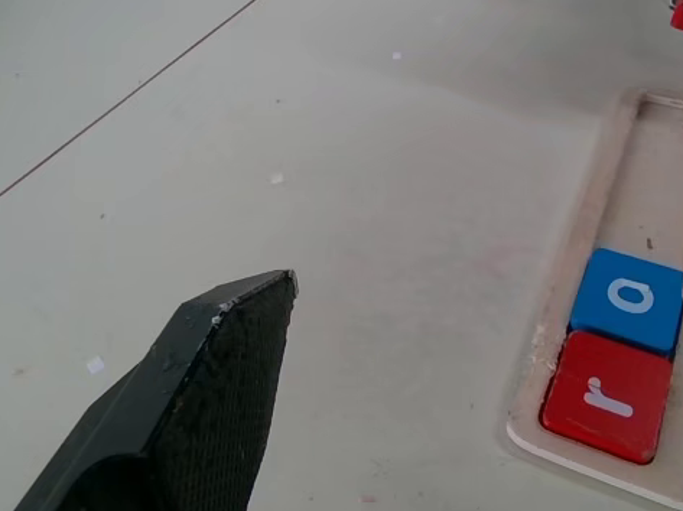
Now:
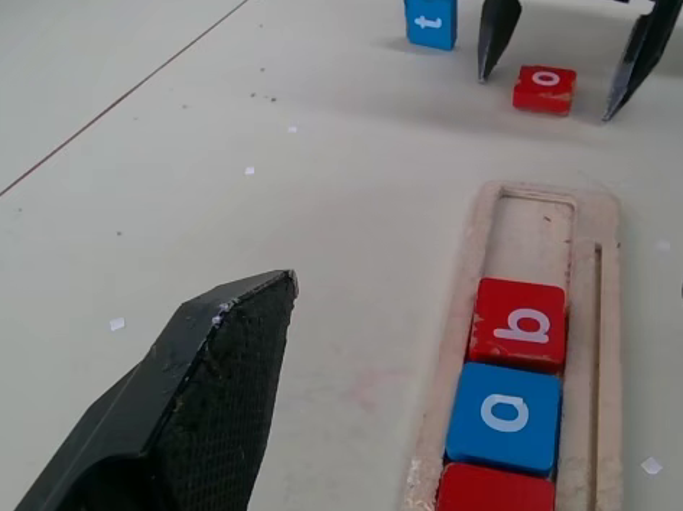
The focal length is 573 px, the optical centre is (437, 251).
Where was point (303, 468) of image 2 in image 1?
[437, 319]
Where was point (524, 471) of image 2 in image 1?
[645, 348]
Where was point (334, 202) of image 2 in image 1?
[476, 92]
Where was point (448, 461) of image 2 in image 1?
[572, 329]
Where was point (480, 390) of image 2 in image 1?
[608, 273]
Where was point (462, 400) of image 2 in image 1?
[590, 280]
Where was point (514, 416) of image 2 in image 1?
[639, 300]
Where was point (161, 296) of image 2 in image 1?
[315, 159]
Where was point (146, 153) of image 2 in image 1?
[303, 31]
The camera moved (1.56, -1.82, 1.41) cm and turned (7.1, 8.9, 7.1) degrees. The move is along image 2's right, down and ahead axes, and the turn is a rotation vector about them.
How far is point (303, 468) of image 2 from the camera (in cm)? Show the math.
In image 1: (437, 319)
Lens distortion: small
With the camera's turn undone = (437, 319) rotated by (-7.1, -8.9, -7.1) degrees = (360, 399)
Disparity in y = 399 − 468 = -69 px
Pixels from centre = 399 − 251 = 148 px
Depth = (focal length × move down − pixels from centre × move ahead) / disparity = (573 × (-1.82) − 148 × 1.41) / (-69) = (-1042.86 − 208.68) / (-69) = -1251.54 / (-69) = 18.1 cm
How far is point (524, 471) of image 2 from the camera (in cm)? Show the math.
In image 1: (645, 348)
Lens distortion: small
With the camera's turn undone = (645, 348) rotated by (-7.1, -8.9, -7.1) degrees = (567, 396)
Disparity in y = 396 − 471 = -75 px
Pixels from centre = 396 − 251 = 145 px
Depth = (focal length × move down − pixels from centre × move ahead) / disparity = (573 × (-1.82) − 145 × 1.41) / (-75) = (-1042.86 − 204.45) / (-75) = -1247.31 / (-75) = 16.6 cm
